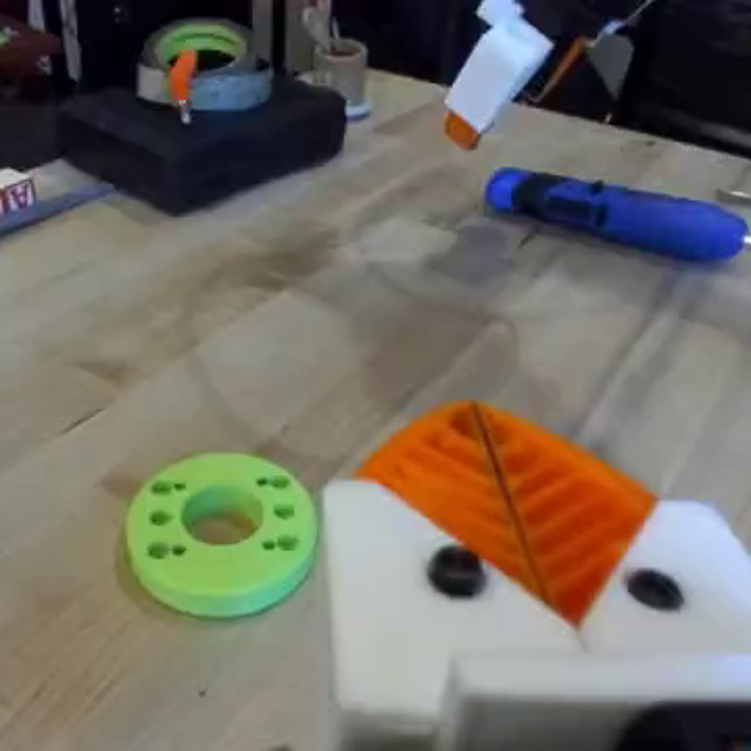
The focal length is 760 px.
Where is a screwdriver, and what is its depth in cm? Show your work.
Position in the image: (676, 228)
Edges: (626, 244), (637, 191)
Span in pixels = sqrt((637 - 626)^2 + (244 - 191)^2) = 54 px
True span ≈ 4.3 cm
Distance = focal length * true span / span in pixels = 760 * 4.3 / 54 = 60.5 cm
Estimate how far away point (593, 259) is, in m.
0.62
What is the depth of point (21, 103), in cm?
340.1
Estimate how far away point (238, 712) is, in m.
0.30
